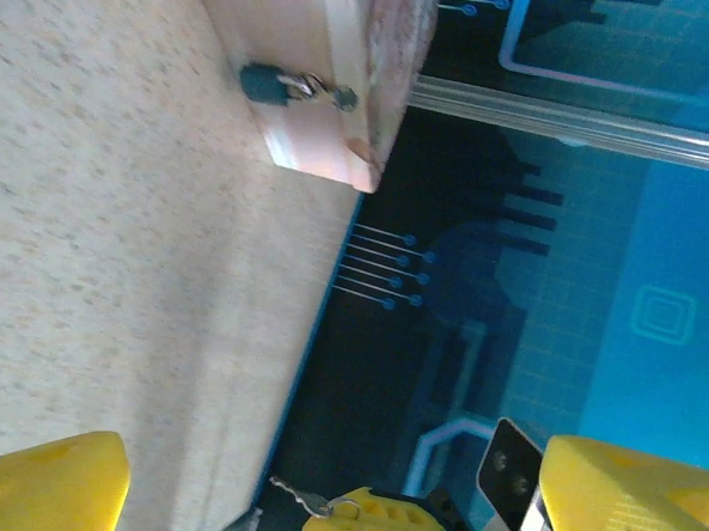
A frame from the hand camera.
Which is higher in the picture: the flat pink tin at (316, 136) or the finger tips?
the flat pink tin at (316, 136)
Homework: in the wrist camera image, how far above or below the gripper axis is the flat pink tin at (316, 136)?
up by 2.0 cm
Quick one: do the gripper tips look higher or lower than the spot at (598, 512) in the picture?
higher
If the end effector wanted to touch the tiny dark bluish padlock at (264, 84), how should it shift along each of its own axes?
left by 4.1 cm, up by 5.5 cm, forward by 22.3 cm
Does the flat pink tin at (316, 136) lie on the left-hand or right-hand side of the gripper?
left
